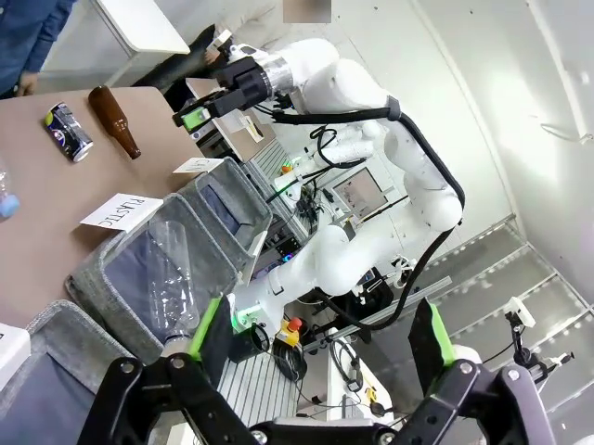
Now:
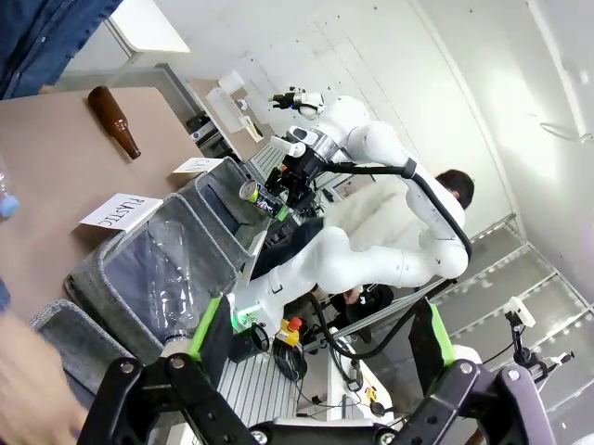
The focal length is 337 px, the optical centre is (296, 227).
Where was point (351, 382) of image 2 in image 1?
[351, 382]
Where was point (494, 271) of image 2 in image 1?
[494, 271]
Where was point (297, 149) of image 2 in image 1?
moved
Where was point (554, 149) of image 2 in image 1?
[554, 150]
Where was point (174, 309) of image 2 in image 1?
[175, 309]
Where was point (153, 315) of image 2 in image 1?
[154, 315]
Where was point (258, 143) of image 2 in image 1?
[258, 143]
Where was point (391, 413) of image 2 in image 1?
[391, 414]
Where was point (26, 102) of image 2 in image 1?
[26, 102]
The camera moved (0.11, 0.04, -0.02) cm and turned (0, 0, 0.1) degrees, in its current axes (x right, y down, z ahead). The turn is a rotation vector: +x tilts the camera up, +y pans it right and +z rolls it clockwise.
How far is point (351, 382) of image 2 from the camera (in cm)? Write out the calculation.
Match in image 1: (351, 382)
Lens distortion: too large to triangulate
Depth ≈ 114.9 cm
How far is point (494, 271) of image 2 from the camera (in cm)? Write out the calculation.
Match in image 1: (494, 271)
Lens distortion: too large to triangulate
Depth ≈ 313.1 cm
